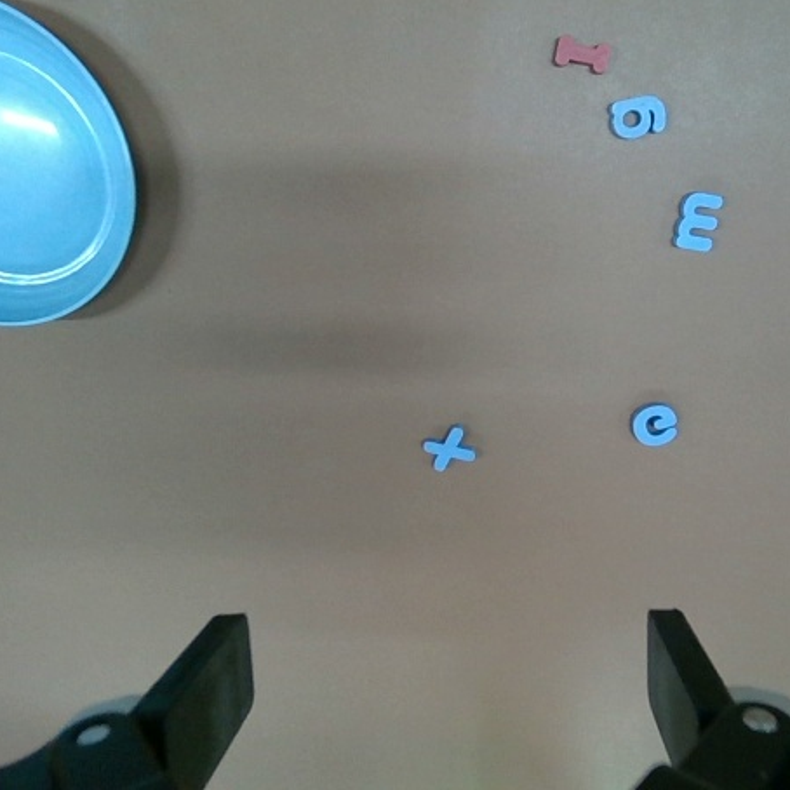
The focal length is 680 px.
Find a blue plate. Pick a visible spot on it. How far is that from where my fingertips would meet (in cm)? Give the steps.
Where the fingertips would meet: at (450, 620), depth ~ 16.4 cm
Blue plate: at (32, 155), depth ~ 43.0 cm
Ahead = object depth - fingertip depth = 43.0 - 16.4 = 26.6 cm
Right of the fingertips ~ -28.7 cm
Down from the fingertips ~ -20.1 cm
Total distance = sqrt(ahead**2 + right**2 + down**2) = sqrt(26.6**2 + (-28.7)**2 + (-20.1)**2) = 44.0 cm
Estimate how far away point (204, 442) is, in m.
0.50
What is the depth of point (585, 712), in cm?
57.9
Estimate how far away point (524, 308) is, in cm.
46.3
